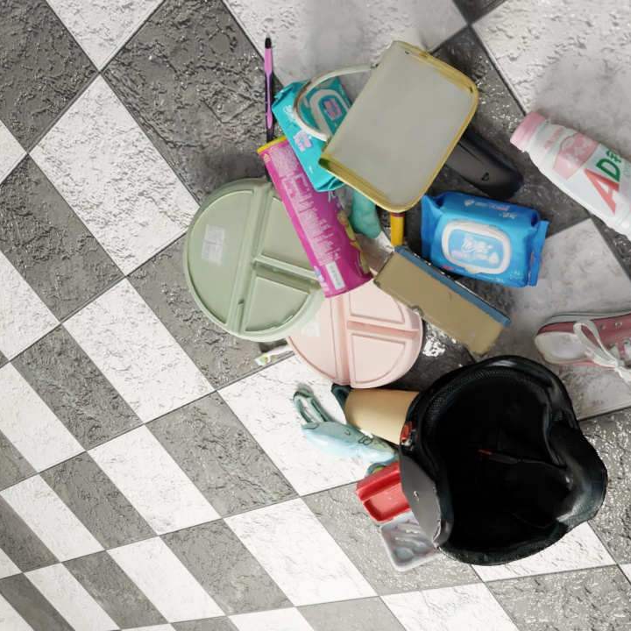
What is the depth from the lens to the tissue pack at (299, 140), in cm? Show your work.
Edges: (289, 83), (341, 187)
Real size parallel to the image plane ≈ 13.7 cm
Size in the image = √((341 − 289)² + (187 − 83)²) = 116 px
Focal length ≈ 800 px
Depth = focal length × real size ÷ size in the image = 800 × 13.7 ÷ 116 = 94.5 cm
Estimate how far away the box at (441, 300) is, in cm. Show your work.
Edges: (384, 262), (496, 339)
Real size parallel to the image plane ≈ 17.0 cm
Size in the image = √((496 − 384)² + (339 − 262)²) = 136 px
Depth = focal length × real size ÷ size in the image = 800 × 17.0 ÷ 136 = 100.0 cm
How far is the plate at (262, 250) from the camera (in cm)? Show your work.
Edges: (214, 192), (282, 339)
Real size parallel to the image plane ≈ 22.5 cm
Size in the image = √((282 − 214)² + (339 − 192)²) = 162 px
Depth = focal length × real size ÷ size in the image = 800 × 22.5 ÷ 162 = 111.1 cm
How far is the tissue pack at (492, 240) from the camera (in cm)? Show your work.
Edges: (420, 226), (542, 252)
Real size parallel to the image plane ≈ 14.9 cm
Size in the image = √((542 − 420)² + (252 − 226)²) = 125 px
Depth = focal length × real size ÷ size in the image = 800 × 14.9 ÷ 125 = 95.4 cm
